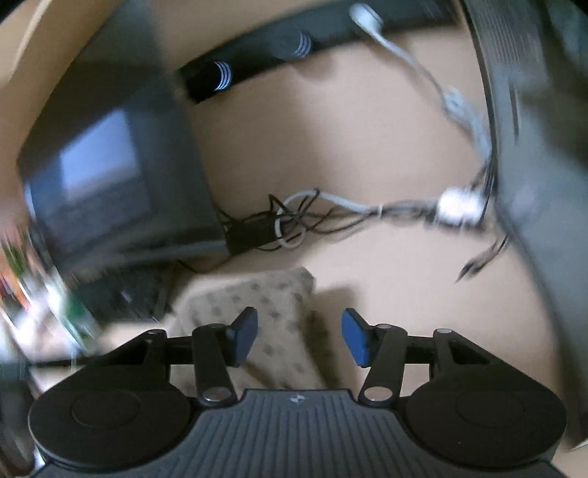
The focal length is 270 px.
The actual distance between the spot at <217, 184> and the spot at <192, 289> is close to 8.5 inches.
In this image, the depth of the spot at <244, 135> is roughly 17.8 inches.
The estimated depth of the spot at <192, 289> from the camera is 17.2 inches.
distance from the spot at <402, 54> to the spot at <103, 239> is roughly 22.3 inches
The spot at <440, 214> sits 14.1 inches from the camera.
